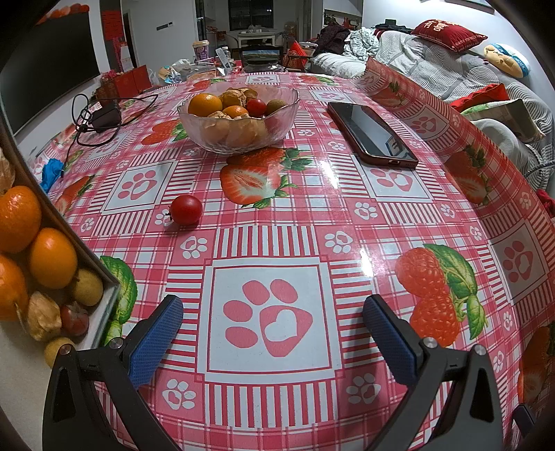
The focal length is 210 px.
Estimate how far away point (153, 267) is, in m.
0.124
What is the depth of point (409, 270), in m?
0.120
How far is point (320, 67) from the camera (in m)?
1.569
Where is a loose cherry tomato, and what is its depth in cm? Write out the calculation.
Pixel: (186, 210)
Edges: (186, 194), (186, 225)
Apparent span = 225 − 194 = 31 px
True span ≈ 2.1 cm
Distance from the camera = focal length × true span ÷ apparent span = 210 × 2.1 ÷ 31 = 14.2 cm
